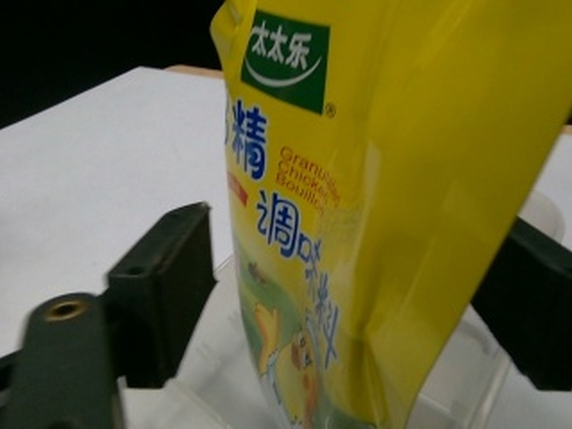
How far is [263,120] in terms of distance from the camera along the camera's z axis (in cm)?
8.7

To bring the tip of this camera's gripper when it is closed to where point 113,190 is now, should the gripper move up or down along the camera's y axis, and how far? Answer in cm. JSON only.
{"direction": "up", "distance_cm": 3.1}

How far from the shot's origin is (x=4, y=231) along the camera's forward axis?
0.38 m

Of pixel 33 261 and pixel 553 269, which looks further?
pixel 33 261

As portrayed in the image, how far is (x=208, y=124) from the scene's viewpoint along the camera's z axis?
47.8 cm

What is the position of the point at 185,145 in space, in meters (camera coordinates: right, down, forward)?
(-0.114, -0.078, 0.444)

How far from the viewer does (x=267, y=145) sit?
8.9 centimetres

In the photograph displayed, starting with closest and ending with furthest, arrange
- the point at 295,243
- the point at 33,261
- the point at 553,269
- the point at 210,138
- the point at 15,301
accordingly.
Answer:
the point at 553,269 → the point at 295,243 → the point at 15,301 → the point at 33,261 → the point at 210,138

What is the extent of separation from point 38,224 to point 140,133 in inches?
6.64

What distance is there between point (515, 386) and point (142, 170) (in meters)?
0.38

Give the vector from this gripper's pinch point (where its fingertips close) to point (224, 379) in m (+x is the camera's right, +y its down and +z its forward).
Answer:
(-0.048, 0.086, 0.106)

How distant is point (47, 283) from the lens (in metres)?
0.31

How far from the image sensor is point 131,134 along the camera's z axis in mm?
491

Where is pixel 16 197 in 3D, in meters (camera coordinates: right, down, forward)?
(-0.285, -0.018, 0.420)

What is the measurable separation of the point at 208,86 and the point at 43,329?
0.56 m

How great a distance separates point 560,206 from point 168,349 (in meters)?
0.30

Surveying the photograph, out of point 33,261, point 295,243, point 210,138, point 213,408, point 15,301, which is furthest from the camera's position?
point 210,138

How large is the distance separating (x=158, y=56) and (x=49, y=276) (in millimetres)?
1155

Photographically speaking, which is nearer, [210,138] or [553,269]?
[553,269]

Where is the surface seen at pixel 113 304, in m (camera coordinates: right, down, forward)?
(-0.031, 0.016, 0.072)

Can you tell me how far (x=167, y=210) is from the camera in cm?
35.4

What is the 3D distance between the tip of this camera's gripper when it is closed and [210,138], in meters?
0.36

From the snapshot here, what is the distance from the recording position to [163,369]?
7.4cm

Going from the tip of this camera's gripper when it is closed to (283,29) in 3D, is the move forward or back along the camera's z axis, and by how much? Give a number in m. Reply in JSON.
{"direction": "back", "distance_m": 0.037}

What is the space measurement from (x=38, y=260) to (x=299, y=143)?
0.33m

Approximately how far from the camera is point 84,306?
0.223 ft
